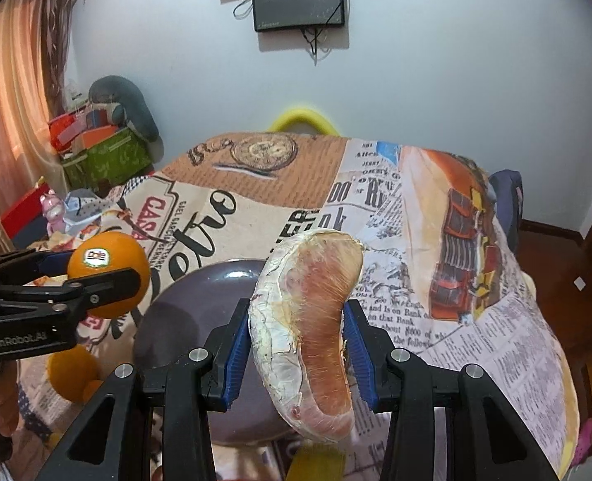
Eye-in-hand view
Of point [505, 313] and point [166, 427], the lower depth value goes to point [166, 427].
The vector from point [166, 427] to point [505, 313] has a length of 31 cm.
Between point [393, 368] and point [337, 275], the lens is nearest to point [393, 368].
